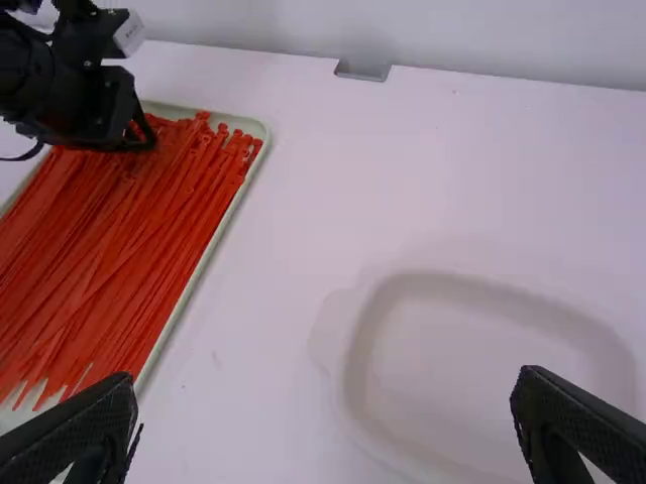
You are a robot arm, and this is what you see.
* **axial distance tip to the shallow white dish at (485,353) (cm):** 16.5
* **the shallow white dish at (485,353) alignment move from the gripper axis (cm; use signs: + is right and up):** [12.1, -13.1]
